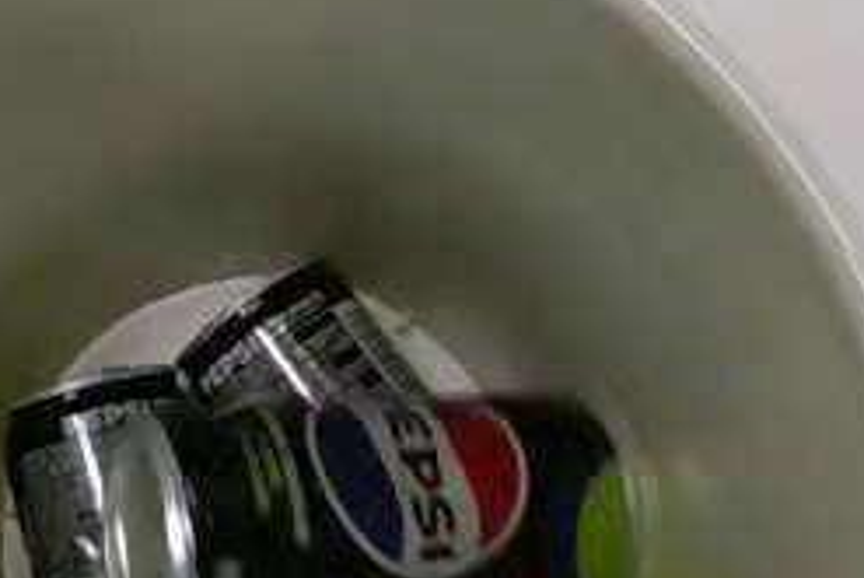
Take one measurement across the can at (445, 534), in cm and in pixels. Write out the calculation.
Actual span ≈ 12.6 cm
Endpoints: (109, 542), (633, 530)
Span in the image = √((633 - 109)² + (542 - 530)²) = 524 px
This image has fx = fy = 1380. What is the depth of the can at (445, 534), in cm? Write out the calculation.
Depth = focal length × actual span / span in the image = 1380 × 12.6 / 524 = 33.2 cm
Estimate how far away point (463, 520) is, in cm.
30.9
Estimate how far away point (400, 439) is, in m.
0.31
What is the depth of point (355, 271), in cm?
37.3
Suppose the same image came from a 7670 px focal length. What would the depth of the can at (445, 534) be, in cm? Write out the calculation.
Depth = focal length × actual span / span in the image = 7670 × 12.6 / 524 = 184.4 cm
